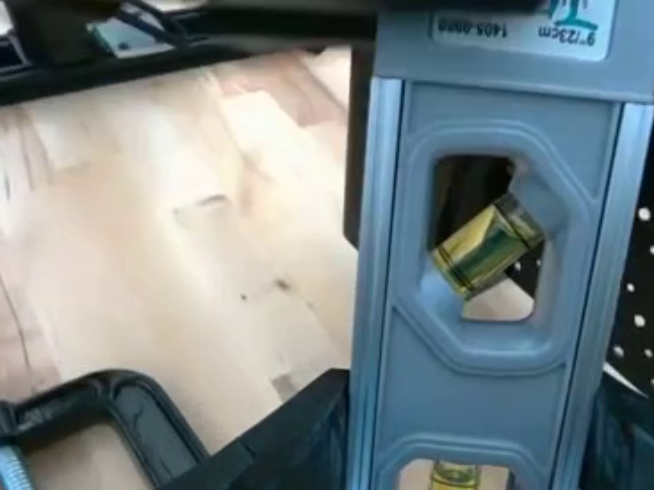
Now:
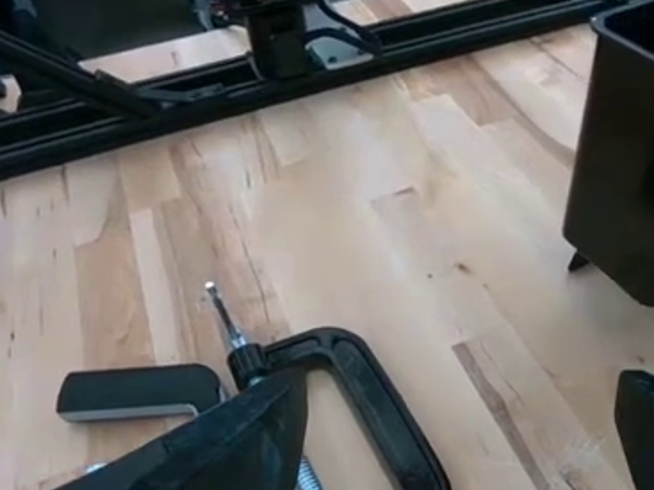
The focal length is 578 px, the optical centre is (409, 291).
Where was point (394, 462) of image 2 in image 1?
out of view
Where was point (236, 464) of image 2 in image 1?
on the gripper
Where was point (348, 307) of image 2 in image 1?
[139, 341]
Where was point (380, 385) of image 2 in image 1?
[178, 439]
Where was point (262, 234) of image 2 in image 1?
[25, 254]
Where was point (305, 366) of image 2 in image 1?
[80, 423]
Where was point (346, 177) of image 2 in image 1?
[140, 183]
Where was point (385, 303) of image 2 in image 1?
[189, 334]
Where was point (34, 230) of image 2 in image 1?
out of view
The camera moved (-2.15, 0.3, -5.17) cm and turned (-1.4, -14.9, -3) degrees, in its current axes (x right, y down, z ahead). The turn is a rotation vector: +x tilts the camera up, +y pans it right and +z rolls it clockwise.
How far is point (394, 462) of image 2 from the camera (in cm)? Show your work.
Same point in image 1: out of view, so can't triangulate
Depth by eye ≈ 31.2 cm
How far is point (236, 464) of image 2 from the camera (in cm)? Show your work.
Same point in image 1: it moves with the camera, so can't triangulate
Depth by eye ≈ 7.3 cm
